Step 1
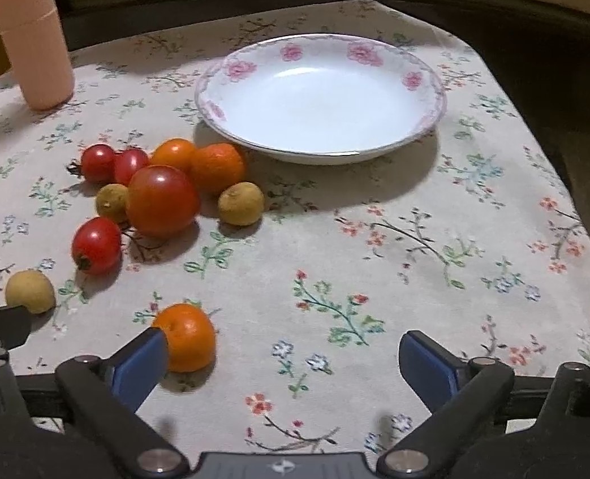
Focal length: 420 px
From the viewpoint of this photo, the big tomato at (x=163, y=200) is 0.228 m away.
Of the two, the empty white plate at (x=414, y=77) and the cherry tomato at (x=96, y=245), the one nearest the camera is the cherry tomato.
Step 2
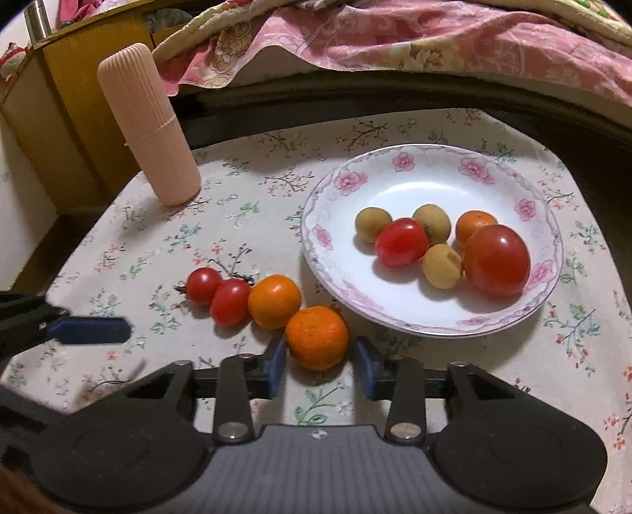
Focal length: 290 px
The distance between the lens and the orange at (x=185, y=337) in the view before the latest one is 0.182 m.
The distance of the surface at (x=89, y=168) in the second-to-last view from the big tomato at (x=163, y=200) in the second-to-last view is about 0.089 m.
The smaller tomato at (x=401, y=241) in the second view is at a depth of 0.179 m.
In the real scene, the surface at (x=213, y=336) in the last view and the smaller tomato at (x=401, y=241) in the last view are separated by 0.144 m, point to point.
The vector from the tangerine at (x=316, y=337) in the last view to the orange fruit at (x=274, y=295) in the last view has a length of 0.041 m.
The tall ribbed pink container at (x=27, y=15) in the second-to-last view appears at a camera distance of 0.286 m.
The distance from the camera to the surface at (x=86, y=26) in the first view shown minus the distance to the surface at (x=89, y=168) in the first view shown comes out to 0.139 m.
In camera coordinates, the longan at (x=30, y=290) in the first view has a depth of 0.199 m.
